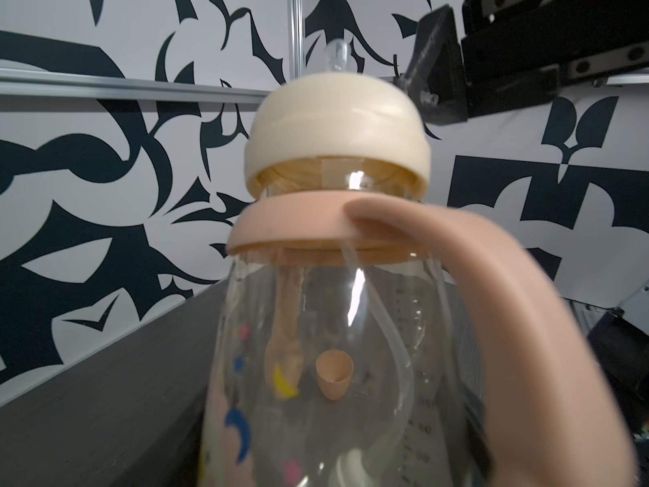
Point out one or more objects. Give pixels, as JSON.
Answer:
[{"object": "cream collar", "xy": [337, 130]}, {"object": "peach two-handle ring", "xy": [480, 295]}]

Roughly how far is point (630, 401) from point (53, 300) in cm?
82.2

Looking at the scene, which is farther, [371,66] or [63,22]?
[371,66]

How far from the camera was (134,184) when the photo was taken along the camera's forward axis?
52.0 cm

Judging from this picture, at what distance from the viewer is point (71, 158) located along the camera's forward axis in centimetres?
43.6

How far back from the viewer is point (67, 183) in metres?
0.44

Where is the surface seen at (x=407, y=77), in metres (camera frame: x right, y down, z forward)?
(0.046, -0.086, 0.146)

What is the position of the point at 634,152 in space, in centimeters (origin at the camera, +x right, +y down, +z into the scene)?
(58.8, -16.1, 49.3)

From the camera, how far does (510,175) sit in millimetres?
617

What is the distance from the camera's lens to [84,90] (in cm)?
41.4

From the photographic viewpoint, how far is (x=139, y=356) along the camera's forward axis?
0.49 meters

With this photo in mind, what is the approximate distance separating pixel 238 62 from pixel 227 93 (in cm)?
9.3

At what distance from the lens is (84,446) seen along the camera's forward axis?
362mm

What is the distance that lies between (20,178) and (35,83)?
0.418ft

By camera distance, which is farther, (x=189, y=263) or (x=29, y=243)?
(x=189, y=263)

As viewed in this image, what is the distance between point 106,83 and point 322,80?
0.55m

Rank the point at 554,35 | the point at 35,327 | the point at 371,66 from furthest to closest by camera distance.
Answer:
the point at 371,66 > the point at 35,327 > the point at 554,35

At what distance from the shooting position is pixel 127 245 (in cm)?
53.1
